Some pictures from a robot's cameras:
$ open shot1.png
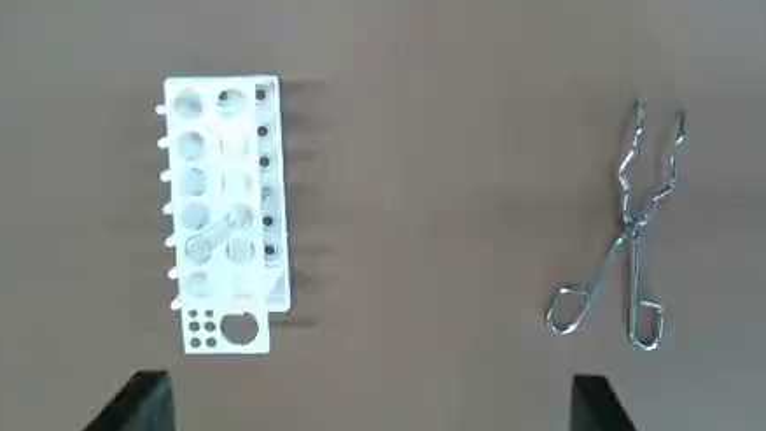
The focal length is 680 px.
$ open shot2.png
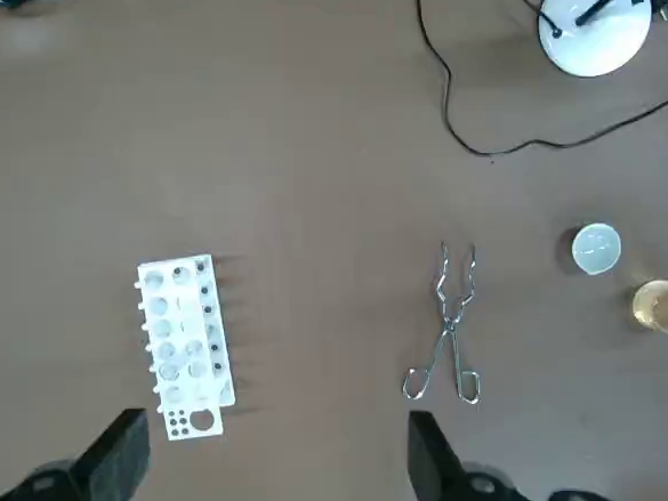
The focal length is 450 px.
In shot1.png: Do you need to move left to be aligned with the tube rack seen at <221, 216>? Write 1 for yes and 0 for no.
1

